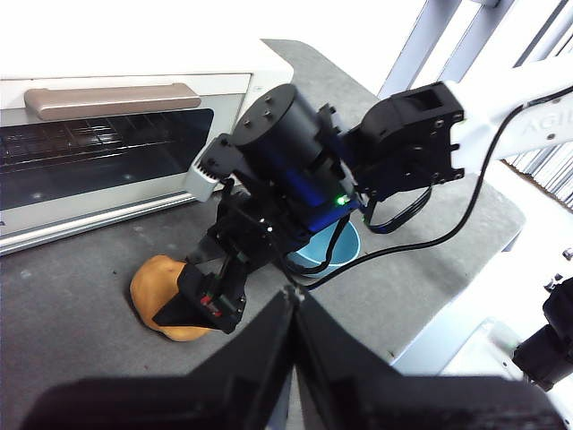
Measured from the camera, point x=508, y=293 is 0.71m away.
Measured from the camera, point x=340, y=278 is 0.55m away.
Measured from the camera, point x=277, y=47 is 1.07m away.
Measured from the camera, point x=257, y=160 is 0.30m away.
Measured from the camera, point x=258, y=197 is 0.32m away.
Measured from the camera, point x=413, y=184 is 0.34m away.
